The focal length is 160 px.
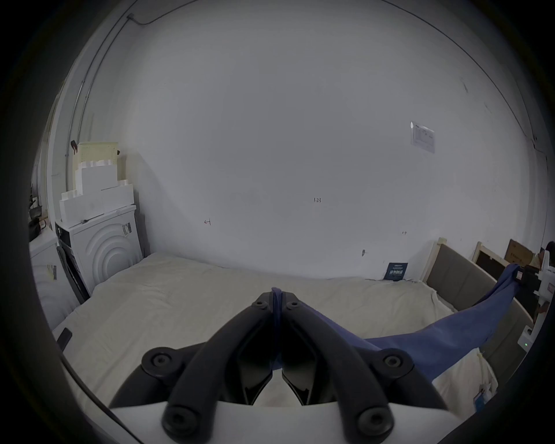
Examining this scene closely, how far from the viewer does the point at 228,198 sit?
0.916 meters

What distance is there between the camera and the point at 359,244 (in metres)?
0.903

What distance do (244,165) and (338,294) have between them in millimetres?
865

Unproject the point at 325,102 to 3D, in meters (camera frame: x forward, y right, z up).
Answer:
(0.705, 0.257, 0.648)

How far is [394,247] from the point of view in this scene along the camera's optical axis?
0.879m

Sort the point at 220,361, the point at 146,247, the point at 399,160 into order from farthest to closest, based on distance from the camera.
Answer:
1. the point at 146,247
2. the point at 399,160
3. the point at 220,361

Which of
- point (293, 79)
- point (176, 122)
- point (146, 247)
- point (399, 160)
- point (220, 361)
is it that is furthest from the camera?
point (146, 247)

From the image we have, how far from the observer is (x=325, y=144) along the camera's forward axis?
0.775 meters

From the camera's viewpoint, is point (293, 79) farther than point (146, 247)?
No

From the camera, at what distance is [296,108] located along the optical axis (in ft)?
2.410

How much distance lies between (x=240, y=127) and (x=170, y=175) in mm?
573

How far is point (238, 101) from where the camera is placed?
0.748m

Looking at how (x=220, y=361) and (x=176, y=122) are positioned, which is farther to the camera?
(x=176, y=122)

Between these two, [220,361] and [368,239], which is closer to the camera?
[220,361]

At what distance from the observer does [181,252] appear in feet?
3.487

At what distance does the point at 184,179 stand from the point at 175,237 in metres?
0.432

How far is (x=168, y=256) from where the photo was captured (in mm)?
957

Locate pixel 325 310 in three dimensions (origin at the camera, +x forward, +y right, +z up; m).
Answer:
(0.672, 0.222, -0.409)

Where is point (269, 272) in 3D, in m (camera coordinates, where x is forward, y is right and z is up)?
(1.001, -0.051, -0.317)

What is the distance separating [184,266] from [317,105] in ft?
3.962

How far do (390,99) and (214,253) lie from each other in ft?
4.895

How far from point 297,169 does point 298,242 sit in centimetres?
41.0

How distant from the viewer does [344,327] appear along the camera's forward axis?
1.851 ft
